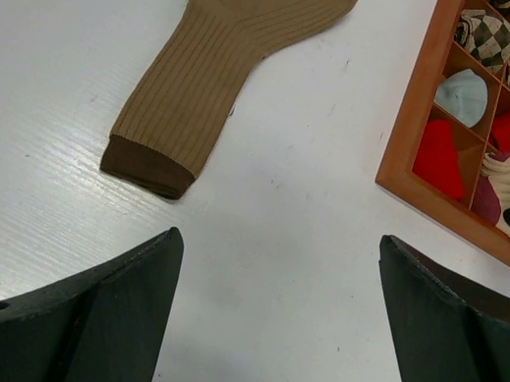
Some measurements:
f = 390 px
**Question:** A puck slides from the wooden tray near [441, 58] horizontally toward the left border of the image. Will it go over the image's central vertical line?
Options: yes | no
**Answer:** yes

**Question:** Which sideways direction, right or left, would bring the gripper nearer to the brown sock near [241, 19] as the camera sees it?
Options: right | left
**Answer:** left

